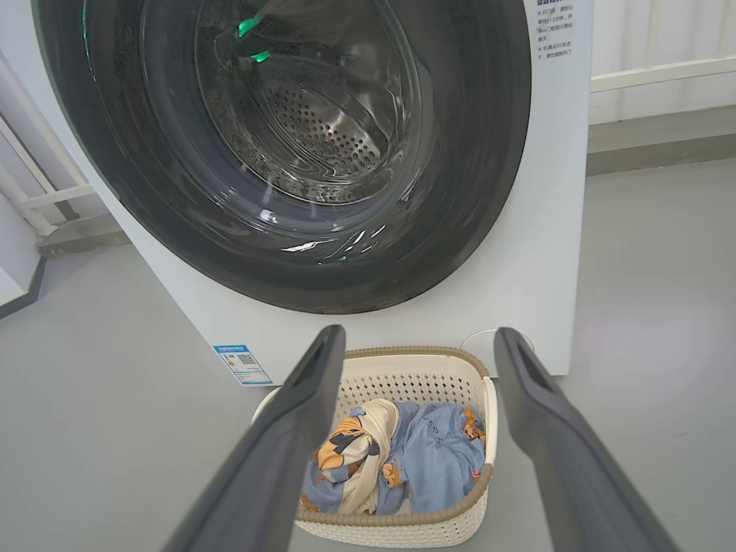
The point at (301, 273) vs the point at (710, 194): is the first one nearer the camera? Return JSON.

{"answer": true}

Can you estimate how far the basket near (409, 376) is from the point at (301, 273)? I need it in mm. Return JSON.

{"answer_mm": 214}

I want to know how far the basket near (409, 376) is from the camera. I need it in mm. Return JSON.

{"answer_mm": 547}

